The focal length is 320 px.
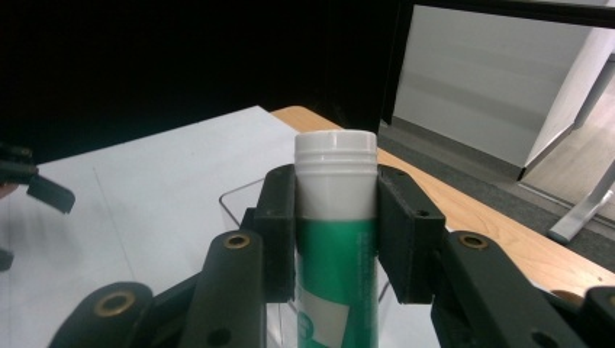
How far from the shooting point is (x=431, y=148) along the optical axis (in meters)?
1.764

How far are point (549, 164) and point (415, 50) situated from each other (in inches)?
36.44

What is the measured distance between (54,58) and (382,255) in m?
0.783

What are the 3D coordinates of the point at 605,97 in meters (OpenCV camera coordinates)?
(1.939, -0.492, 2.037)

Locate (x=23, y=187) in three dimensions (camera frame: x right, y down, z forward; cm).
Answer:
(-36.2, 1.8, 40.0)

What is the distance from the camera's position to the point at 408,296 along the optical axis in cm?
7.8

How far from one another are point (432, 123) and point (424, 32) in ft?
1.577

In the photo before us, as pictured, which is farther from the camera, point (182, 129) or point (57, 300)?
point (182, 129)

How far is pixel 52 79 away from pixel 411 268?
79.8cm

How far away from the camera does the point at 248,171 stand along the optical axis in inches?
17.36

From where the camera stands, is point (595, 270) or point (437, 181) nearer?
point (595, 270)

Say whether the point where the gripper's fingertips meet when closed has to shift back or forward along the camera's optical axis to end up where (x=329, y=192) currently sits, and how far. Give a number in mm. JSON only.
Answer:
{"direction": "back", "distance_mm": 24}

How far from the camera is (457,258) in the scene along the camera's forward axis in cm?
6.5

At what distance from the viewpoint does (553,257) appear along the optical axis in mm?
344

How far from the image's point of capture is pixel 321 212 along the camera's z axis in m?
0.089

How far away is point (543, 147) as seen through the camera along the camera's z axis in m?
1.575

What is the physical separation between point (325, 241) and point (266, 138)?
441 mm

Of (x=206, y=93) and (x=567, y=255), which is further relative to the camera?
(x=206, y=93)

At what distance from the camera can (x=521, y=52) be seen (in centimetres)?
131.7

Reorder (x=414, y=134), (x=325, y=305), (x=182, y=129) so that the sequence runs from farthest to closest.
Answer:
1. (x=414, y=134)
2. (x=182, y=129)
3. (x=325, y=305)

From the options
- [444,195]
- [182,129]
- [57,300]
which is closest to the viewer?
[57,300]

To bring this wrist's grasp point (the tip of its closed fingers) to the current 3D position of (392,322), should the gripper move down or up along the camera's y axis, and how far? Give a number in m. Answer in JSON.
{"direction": "down", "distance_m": 0.118}

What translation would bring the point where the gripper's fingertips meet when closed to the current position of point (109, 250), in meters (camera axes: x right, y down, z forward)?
(-0.213, 0.073, 0.211)

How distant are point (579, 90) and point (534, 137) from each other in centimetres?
45.7

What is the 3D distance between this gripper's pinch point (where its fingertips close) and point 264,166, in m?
0.348

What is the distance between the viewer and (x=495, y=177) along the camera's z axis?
1.562 meters

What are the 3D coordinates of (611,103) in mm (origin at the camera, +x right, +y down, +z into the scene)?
(1974, -454, 2036)
